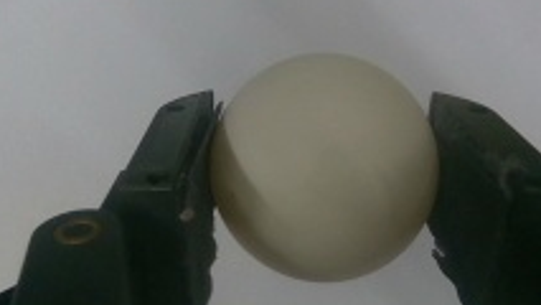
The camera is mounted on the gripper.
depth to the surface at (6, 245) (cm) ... 24.0
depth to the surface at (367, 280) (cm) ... 25.1
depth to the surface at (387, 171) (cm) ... 8.7
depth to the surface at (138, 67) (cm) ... 25.6
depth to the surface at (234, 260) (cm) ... 24.8
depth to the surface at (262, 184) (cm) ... 8.8
